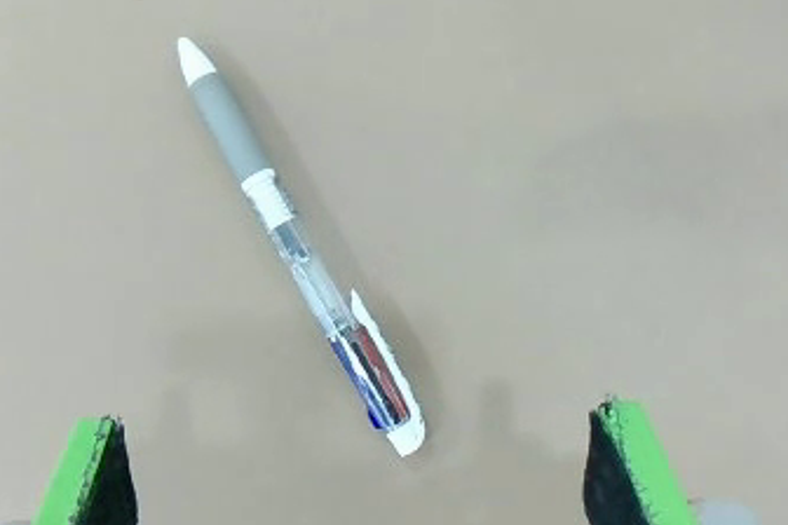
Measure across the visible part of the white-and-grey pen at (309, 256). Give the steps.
Real span ≈ 13.9 cm
Endpoints: (187, 38), (416, 449)
Span in the image = √((416 - 187)² + (449 - 38)²) = 470 px
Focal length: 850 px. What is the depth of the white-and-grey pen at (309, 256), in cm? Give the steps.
Distance = focal length · real span / span in the image = 850 · 13.9 / 470 = 25.1 cm
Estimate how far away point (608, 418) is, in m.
0.13
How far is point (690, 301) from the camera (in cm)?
23.1
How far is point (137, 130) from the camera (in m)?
0.26
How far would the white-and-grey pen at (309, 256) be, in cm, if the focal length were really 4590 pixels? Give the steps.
Distance = focal length · real span / span in the image = 4590 · 13.9 / 470 = 135.7 cm
